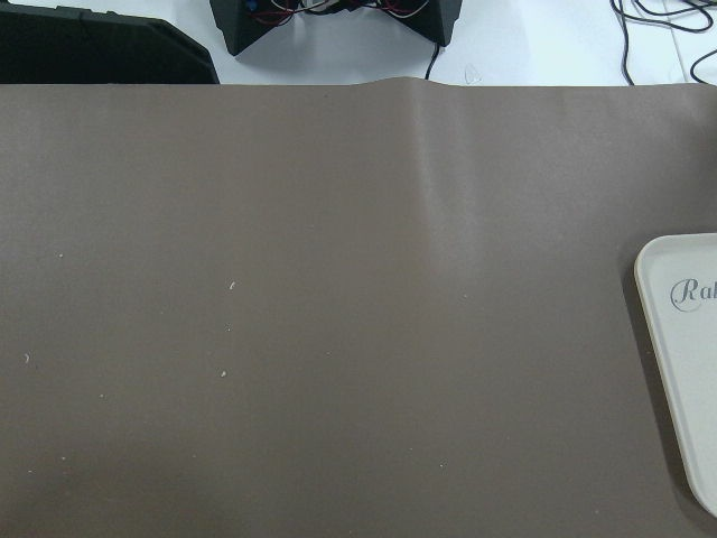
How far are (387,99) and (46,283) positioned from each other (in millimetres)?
337

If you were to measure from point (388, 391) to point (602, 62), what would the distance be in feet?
1.676

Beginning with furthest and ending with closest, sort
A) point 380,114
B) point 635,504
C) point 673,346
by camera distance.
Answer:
point 380,114
point 673,346
point 635,504

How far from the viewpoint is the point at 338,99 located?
0.492 m

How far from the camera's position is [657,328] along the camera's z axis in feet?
1.362

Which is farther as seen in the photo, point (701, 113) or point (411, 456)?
point (701, 113)

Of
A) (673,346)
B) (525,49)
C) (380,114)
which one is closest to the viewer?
(673,346)

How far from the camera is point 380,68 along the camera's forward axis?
634 mm

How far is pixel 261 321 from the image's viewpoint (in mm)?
417

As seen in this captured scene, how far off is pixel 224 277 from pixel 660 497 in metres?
0.369

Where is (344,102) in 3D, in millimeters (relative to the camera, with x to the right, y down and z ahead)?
(-14, -159, 491)

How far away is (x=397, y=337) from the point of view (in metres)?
0.413

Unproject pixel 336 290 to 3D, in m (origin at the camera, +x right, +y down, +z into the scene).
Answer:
(-0.018, 0.015, 0.427)

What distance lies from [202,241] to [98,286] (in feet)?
0.296

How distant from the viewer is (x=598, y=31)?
2.168ft

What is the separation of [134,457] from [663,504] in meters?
0.384

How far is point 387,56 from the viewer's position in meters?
0.641

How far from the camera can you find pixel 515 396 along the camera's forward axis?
0.399m

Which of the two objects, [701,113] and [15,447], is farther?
[701,113]

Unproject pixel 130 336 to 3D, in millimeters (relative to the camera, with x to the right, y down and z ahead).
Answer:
(-180, 51, 412)

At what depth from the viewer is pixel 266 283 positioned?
42.8cm

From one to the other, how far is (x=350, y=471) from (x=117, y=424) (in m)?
0.177
